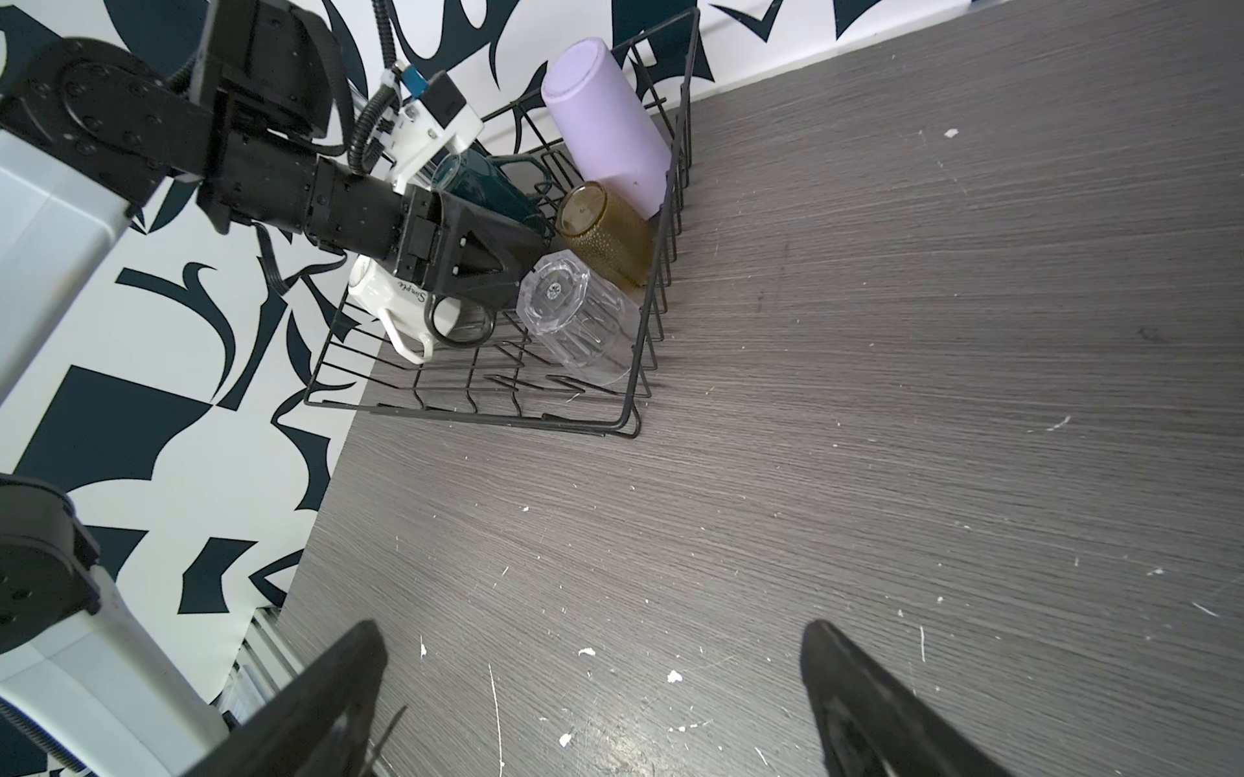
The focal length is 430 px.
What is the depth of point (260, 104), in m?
0.27
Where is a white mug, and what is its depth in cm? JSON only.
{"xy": [395, 300], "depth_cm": 49.9}
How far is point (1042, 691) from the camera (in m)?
0.21
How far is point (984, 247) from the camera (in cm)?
28.6
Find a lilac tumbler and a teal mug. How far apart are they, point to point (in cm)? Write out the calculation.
Lilac tumbler: pixel (611, 136), depth ≈ 35.7 cm
Teal mug: pixel (468, 173), depth ≈ 42.9 cm
Offset in the image plane ≈ 13.8 cm
Depth offset = 42.9 − 35.7 = 7.2 cm
Straight-line distance = √(offset in the image plane² + depth offset²) = √(13.8² + 7.2²) = 15.6 cm
